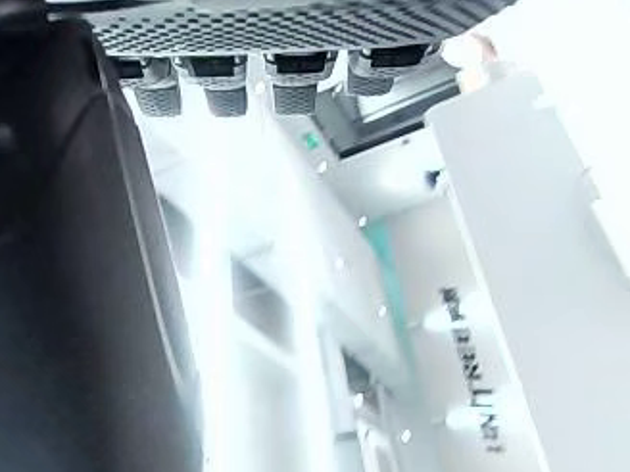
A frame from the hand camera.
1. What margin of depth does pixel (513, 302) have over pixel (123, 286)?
That's about 49.3 inches.
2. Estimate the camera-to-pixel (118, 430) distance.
Roughly 2.6 inches from the viewpoint.
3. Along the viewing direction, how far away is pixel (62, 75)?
About 2.1 inches from the camera.
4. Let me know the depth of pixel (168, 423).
3.0 inches, roughly.
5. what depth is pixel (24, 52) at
The camera is 2.0 inches from pixel (24, 52).
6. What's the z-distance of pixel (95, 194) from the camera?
Around 2.3 inches.
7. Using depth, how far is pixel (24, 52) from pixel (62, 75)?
Estimated: 0.2 inches.
